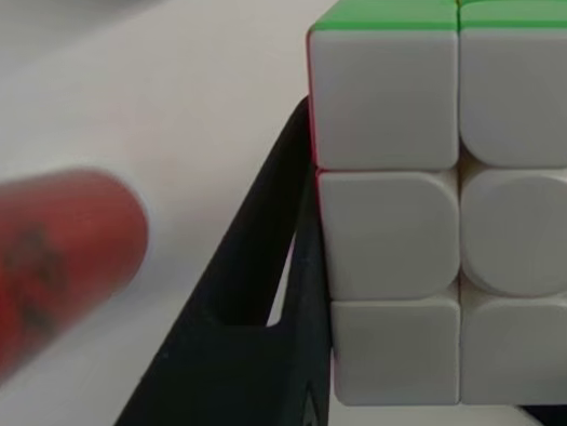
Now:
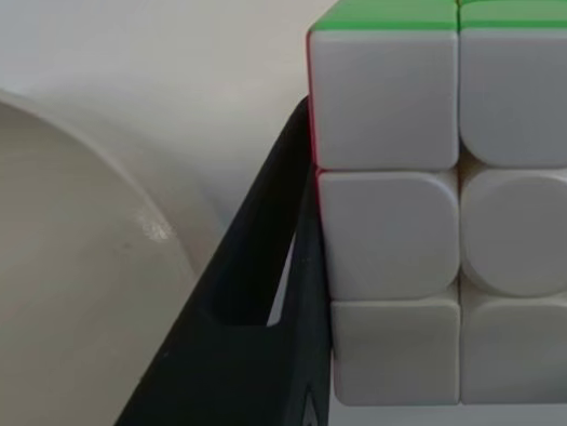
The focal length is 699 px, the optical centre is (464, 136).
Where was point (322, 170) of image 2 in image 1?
on the gripper
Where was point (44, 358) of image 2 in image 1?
out of view
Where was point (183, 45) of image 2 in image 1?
out of view
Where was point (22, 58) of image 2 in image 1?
out of view
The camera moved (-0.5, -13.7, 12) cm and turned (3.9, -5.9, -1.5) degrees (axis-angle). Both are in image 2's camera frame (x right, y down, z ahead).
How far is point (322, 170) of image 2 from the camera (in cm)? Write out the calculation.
Match in image 1: it moves with the camera, so can't triangulate
Depth by eye ≈ 9.9 cm
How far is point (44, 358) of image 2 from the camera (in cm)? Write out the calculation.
Match in image 1: out of view, so can't triangulate
Depth by eye ≈ 17.5 cm
